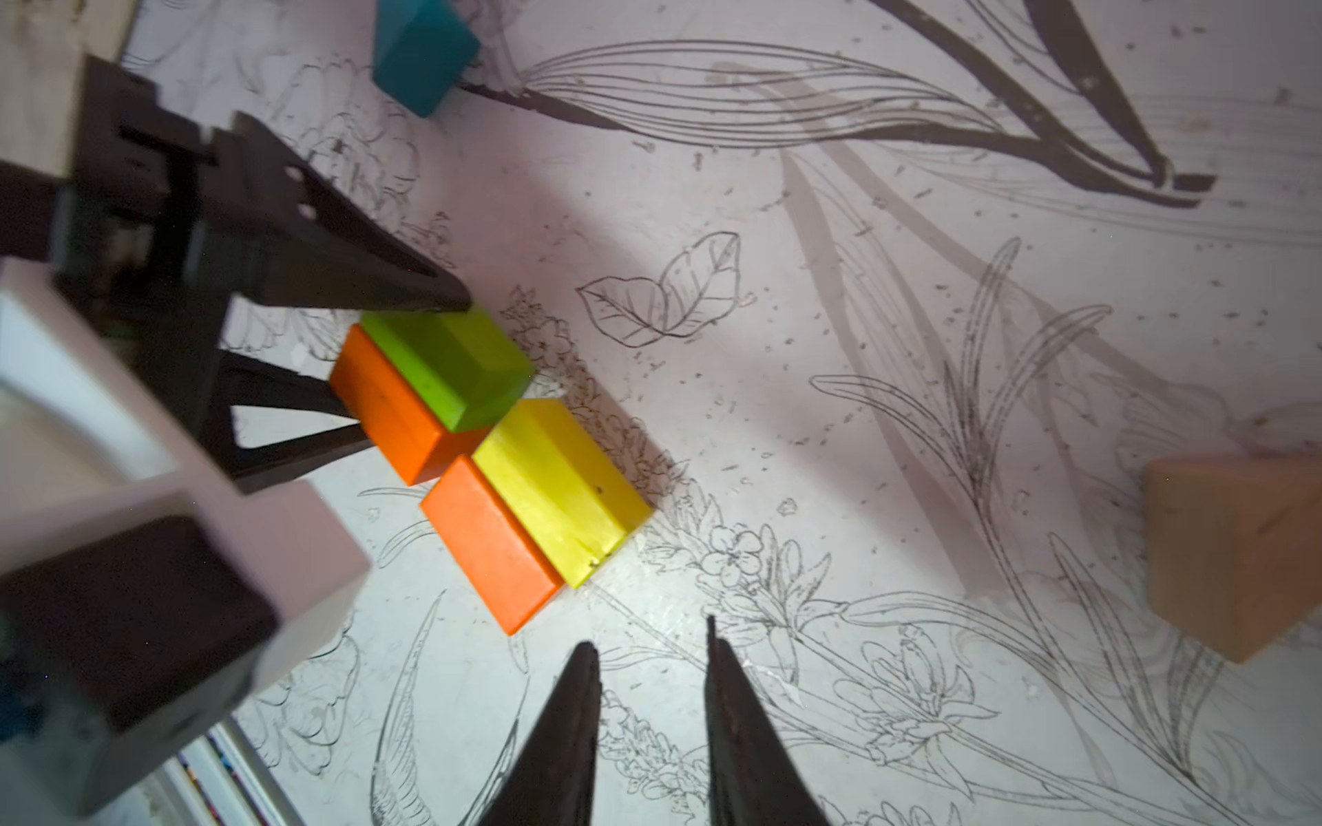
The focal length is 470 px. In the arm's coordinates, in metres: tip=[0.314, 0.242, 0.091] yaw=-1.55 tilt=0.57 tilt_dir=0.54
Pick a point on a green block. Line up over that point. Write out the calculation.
Green block: pixel (452, 354)
Going straight down, the gripper lands at: (718, 554)
Gap right in the image ~ -0.092 m
Gap up in the image ~ 0.069 m
Image right, in the arm's axes = (cos(yaw), sin(yaw)) = (cos(-1.55), sin(-1.55)) = (0.021, -1.000)
Image up, in the arm's axes = (-sin(yaw), cos(yaw)) = (1.000, 0.021)
Move = gap right * image right + gap up * image up = -0.092 * (0.021, -1.000) + 0.069 * (1.000, 0.021) = (0.067, 0.093) m
New position = tip + move = (0.314, 0.242) + (0.067, 0.093) = (0.381, 0.335) m
Distance to move = sqrt(0.067**2 + 0.093**2) = 0.115 m
Lined up to begin with (within 0.02 m)? 0.115 >= 0.02, so no
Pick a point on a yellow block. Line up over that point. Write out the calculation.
Yellow block: pixel (558, 480)
Going straight down, the gripper lands at: (718, 554)
Gap right in the image ~ -0.050 m
Gap up in the image ~ 0.028 m
Image right, in the arm's axes = (cos(yaw), sin(yaw)) = (cos(-1.55), sin(-1.55)) = (0.021, -1.000)
Image up, in the arm's axes = (-sin(yaw), cos(yaw)) = (1.000, 0.021)
Move = gap right * image right + gap up * image up = -0.050 * (0.021, -1.000) + 0.028 * (1.000, 0.021) = (0.027, 0.051) m
New position = tip + move = (0.314, 0.242) + (0.027, 0.051) = (0.341, 0.293) m
Distance to move = sqrt(0.027**2 + 0.051**2) = 0.058 m
Lined up to begin with (within 0.02 m)? 0.058 >= 0.02, so no
